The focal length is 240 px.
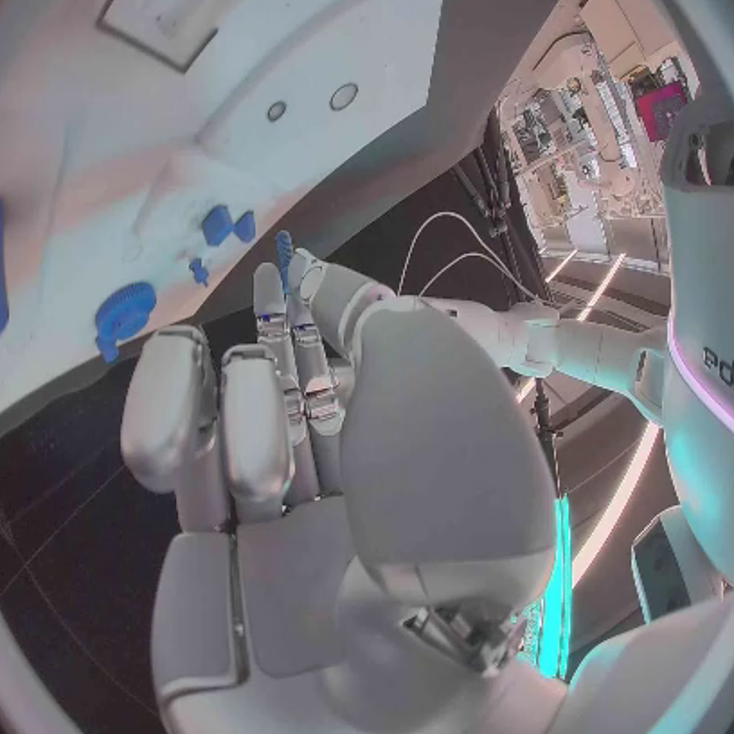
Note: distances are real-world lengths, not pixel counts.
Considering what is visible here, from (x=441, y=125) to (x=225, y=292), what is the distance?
39.3cm

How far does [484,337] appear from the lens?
1.067ft

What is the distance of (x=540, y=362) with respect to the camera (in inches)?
15.32

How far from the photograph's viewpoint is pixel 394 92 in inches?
6.00

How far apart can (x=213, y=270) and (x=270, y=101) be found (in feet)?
0.652

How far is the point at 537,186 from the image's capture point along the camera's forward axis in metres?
2.716

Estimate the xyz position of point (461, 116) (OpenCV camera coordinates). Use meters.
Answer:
(0.141, -0.291, 0.264)

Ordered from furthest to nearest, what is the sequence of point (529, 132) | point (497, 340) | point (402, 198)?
point (529, 132), point (402, 198), point (497, 340)

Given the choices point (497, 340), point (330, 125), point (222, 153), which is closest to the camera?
point (222, 153)

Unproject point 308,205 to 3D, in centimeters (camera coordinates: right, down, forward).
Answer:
(-7.4, -16.4, 27.7)

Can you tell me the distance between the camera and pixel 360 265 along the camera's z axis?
2.122 feet

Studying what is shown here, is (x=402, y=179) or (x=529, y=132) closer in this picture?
(x=402, y=179)

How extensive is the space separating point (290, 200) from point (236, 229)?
0.244 ft

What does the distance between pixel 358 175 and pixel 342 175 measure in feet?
0.135

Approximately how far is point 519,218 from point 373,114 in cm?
153.3

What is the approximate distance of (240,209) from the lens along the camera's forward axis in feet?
0.572

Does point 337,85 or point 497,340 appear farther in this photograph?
point 497,340

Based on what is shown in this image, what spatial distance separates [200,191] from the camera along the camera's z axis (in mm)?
123

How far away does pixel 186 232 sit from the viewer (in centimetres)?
14.9

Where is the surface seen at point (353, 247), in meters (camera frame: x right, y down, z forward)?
(-0.037, -0.262, 0.632)

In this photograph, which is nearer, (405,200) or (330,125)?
(330,125)

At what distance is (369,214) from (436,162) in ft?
0.597

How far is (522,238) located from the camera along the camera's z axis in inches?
49.62
